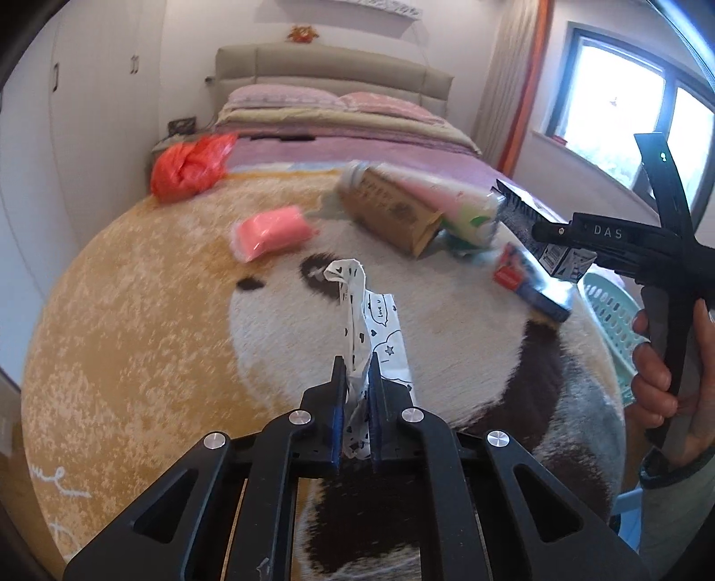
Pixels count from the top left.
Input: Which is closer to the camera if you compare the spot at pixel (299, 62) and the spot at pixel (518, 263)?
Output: the spot at pixel (518, 263)
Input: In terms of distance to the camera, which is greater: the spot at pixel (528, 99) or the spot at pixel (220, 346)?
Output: the spot at pixel (528, 99)
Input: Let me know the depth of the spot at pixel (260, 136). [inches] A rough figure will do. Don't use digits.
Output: forty-seven inches
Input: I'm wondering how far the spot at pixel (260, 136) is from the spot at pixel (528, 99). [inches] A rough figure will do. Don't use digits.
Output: eighty-five inches
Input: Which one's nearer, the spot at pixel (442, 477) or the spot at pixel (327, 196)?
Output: the spot at pixel (442, 477)
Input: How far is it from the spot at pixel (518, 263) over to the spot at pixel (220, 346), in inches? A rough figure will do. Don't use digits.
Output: ten inches
